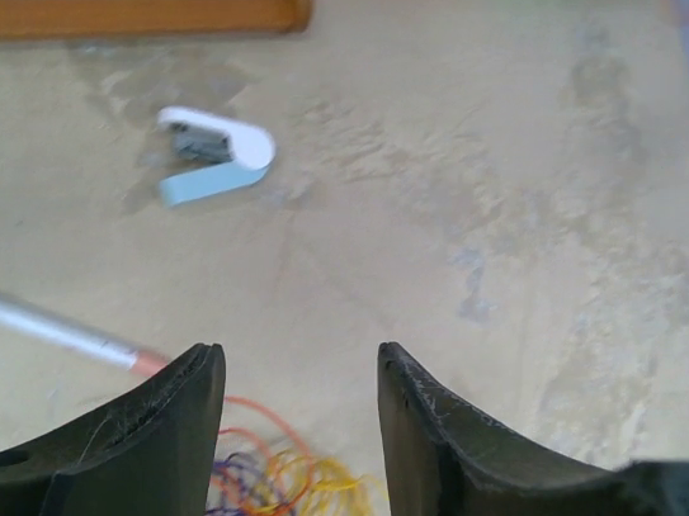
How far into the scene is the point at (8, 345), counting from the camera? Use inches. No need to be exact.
11 in
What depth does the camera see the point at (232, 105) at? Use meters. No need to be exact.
0.34 m
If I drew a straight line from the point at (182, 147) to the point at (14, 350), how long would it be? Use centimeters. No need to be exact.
14 cm
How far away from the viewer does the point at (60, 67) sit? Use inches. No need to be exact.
12 in
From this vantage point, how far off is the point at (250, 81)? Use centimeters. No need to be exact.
35 cm
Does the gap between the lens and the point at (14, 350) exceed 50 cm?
no
